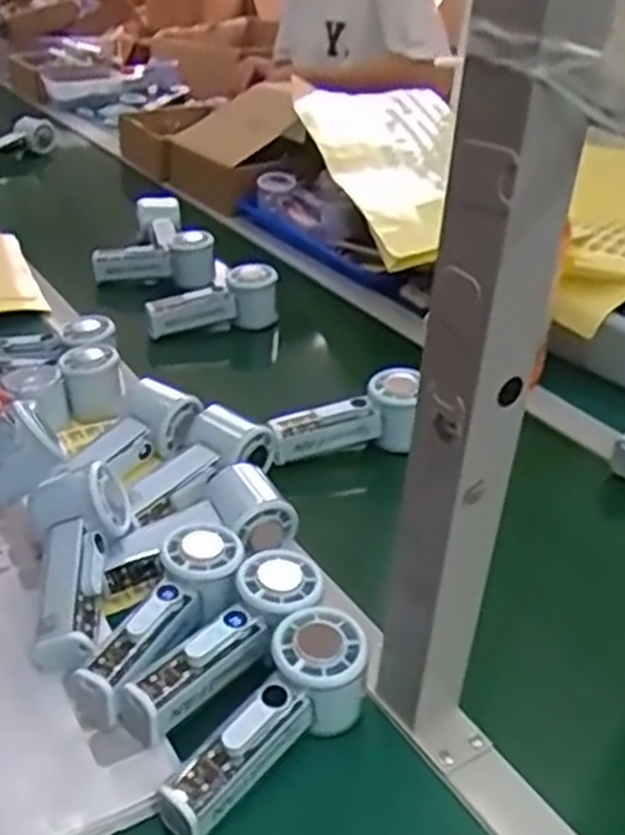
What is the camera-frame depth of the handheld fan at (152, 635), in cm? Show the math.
Opposite edges: (236, 534), (73, 707)
True size across the view ≈ 15.5 cm
Apparent size = √((236 − 73)² + (707 − 534)²) = 238 px
Focal length ≈ 850 px
Distance from the camera = focal length × true size ÷ apparent size = 850 × 15.5 ÷ 238 = 55.4 cm
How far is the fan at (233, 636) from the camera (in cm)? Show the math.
Opposite edges: (305, 557), (131, 735)
True size across the view ≈ 15.8 cm
Apparent size = √((305 − 131)² + (735 − 557)²) = 249 px
Distance from the camera = focal length × true size ÷ apparent size = 850 × 15.8 ÷ 249 = 53.9 cm
